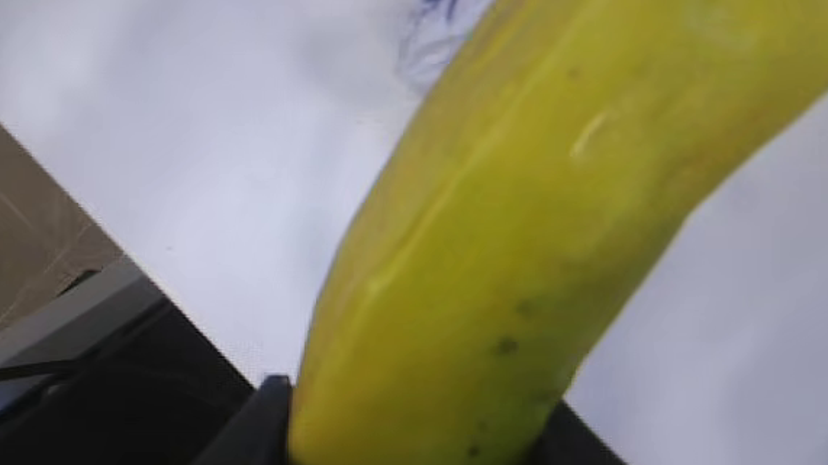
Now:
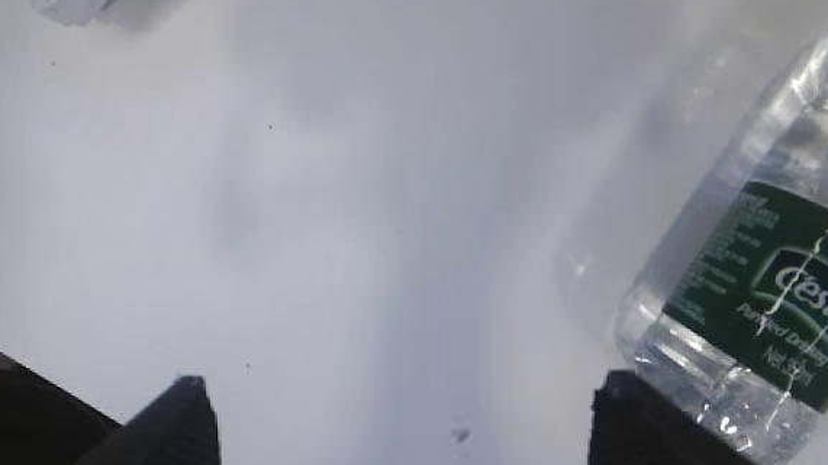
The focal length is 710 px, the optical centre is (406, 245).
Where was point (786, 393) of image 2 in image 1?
out of view
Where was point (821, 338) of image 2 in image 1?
out of view
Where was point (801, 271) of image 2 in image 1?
out of view
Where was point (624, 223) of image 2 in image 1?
out of view
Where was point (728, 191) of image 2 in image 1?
out of view
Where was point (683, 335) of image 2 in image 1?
out of view
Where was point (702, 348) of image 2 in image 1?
out of view
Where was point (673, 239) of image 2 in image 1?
out of view
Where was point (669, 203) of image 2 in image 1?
out of view
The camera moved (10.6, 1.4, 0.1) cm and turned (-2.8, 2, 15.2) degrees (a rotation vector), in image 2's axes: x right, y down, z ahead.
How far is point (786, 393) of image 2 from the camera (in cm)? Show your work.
In image 1: out of view, so can't triangulate
Depth ≈ 22.1 cm
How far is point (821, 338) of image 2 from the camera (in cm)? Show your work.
In image 1: out of view, so can't triangulate
Depth ≈ 21.8 cm
